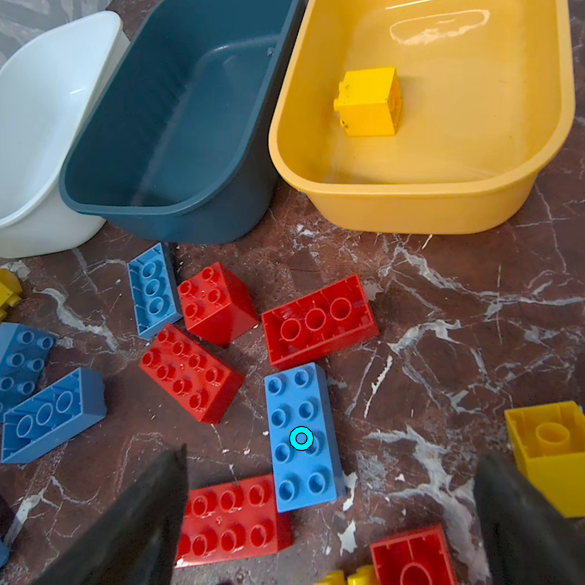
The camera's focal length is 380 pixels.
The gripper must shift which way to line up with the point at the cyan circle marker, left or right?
Left
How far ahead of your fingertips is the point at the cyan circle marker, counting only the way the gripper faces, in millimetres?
74 mm
